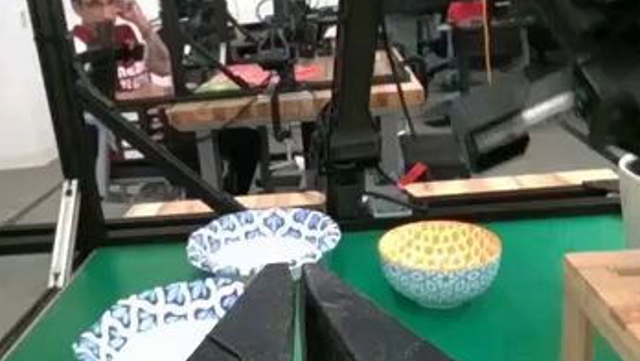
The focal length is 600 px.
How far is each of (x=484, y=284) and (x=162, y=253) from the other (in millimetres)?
430

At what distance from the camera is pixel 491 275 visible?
1.996 feet

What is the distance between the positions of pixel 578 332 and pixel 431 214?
510 mm

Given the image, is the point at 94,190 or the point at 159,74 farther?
the point at 159,74

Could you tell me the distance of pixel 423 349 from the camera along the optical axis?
7.5cm

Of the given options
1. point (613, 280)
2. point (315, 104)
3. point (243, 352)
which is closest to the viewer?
point (243, 352)

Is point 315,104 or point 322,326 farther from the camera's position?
point 315,104

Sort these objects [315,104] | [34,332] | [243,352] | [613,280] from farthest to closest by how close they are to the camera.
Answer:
[315,104] → [34,332] → [613,280] → [243,352]

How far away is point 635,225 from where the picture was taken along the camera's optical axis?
554 millimetres

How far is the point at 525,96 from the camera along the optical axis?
0.872 feet

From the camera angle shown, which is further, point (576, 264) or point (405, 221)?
point (405, 221)

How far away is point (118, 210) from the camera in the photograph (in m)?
0.95

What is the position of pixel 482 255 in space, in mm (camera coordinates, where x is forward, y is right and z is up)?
(638, 165, -77)

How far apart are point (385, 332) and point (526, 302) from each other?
1.904 ft

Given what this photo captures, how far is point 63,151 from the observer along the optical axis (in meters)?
0.79

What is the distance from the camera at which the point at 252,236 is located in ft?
2.62

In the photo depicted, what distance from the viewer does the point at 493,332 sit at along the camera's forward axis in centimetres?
57.2

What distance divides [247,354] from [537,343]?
0.53m

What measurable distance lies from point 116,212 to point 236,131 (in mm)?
1023

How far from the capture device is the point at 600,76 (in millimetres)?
262

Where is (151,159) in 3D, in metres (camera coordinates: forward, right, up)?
(0.807, -0.233, 0.029)

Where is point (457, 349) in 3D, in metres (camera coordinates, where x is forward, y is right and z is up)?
(0.549, 0.121, -0.151)

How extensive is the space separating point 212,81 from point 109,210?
50.25 inches
